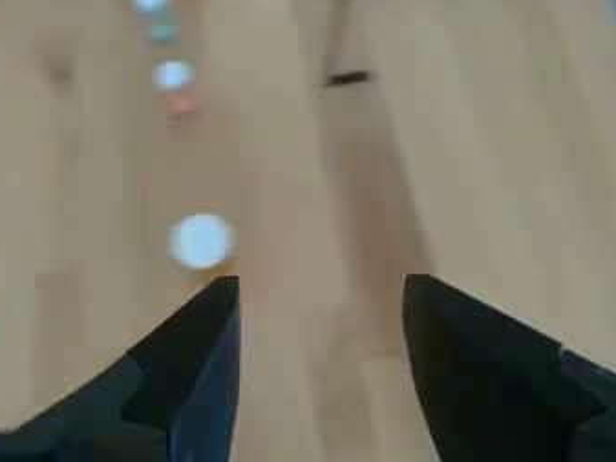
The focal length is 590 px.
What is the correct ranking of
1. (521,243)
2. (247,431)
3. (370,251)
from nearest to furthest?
(521,243), (247,431), (370,251)

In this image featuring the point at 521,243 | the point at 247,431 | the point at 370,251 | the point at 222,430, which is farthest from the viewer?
the point at 370,251

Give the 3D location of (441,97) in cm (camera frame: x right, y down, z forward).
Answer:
(9.6, -9.7, 43.4)

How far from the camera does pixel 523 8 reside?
45.8 centimetres

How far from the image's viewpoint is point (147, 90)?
0.594 m

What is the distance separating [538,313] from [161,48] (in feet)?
1.470

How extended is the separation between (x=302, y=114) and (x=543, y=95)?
236 mm

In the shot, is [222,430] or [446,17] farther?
[446,17]

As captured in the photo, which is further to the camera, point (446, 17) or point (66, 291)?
point (66, 291)

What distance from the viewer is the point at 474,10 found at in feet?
1.501

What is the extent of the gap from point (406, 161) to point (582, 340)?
157mm

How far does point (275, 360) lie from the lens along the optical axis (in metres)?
0.512

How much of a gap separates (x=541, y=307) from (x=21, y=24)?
58.2cm

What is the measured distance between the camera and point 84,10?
624 millimetres

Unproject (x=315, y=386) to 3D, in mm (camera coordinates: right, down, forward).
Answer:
(5, 130, 507)

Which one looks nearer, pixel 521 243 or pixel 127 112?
pixel 521 243

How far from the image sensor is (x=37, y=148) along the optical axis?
1.861 feet

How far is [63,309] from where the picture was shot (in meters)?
0.518

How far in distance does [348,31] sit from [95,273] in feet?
1.169

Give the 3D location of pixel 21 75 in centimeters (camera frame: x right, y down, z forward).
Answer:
(-30.1, -16.3, 59.5)

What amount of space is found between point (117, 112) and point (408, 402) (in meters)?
0.389

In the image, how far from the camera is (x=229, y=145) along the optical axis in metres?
0.577

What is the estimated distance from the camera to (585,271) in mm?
394
